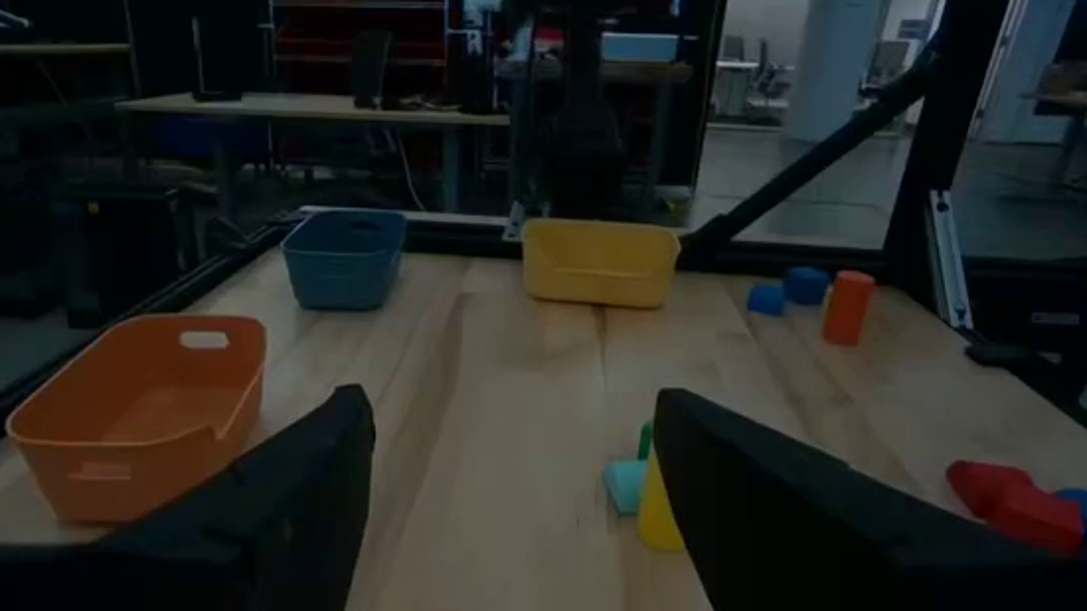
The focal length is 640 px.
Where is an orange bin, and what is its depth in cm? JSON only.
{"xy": [139, 420], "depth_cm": 41.6}
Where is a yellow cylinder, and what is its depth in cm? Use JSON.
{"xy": [657, 528], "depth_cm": 32.5}
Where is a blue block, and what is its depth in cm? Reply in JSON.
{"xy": [767, 293], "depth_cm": 61.9}
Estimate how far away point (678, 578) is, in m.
0.311
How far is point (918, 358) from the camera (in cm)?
53.7
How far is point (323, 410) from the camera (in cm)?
9.5
